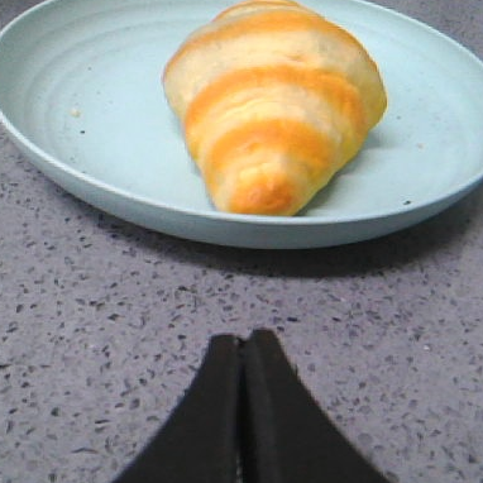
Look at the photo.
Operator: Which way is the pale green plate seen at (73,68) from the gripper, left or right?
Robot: left
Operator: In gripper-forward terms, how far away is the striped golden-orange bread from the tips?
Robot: 10.8 centimetres
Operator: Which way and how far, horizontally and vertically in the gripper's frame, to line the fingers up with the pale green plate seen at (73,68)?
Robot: left 7.7 centimetres and up 3.3 centimetres
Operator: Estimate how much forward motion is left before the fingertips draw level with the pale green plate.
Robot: 18.3 centimetres
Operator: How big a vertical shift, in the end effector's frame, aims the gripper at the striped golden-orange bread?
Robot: up 3.5 centimetres
